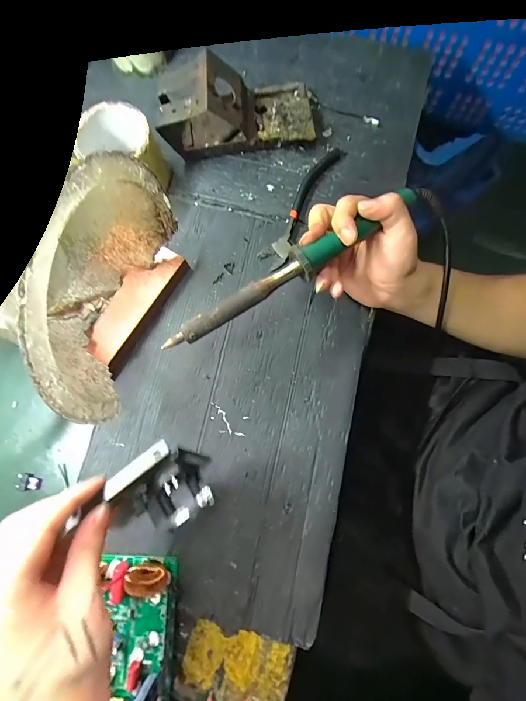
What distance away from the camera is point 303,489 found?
1.126 feet

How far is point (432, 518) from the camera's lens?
379 millimetres

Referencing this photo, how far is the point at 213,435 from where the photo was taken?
36.0 centimetres

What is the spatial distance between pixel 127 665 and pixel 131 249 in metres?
0.393

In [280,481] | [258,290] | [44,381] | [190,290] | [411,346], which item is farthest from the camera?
[411,346]

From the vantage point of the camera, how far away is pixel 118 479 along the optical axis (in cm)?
25.2

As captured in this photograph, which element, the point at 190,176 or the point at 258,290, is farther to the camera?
the point at 190,176

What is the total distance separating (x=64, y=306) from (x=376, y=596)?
1.706 ft

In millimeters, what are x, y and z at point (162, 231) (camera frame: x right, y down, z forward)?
(-103, -122, 357)

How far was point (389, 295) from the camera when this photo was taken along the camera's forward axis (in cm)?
34.7

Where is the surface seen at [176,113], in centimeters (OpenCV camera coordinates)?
(-9.2, -25.2, 37.2)

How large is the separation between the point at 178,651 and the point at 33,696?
188 mm

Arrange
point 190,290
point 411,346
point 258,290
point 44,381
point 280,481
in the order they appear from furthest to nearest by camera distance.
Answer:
point 411,346
point 190,290
point 280,481
point 258,290
point 44,381

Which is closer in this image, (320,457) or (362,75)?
(320,457)

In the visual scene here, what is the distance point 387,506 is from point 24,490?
42.6 cm

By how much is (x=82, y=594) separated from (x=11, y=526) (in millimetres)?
64

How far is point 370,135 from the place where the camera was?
1.403 feet

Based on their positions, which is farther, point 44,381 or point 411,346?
point 411,346

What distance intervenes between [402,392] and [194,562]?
1.045ft

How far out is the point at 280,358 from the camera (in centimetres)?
37.5

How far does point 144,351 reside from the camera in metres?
0.384

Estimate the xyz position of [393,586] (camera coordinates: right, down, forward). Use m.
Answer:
(0.167, 0.303, 0.449)

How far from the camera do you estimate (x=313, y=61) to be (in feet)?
1.498
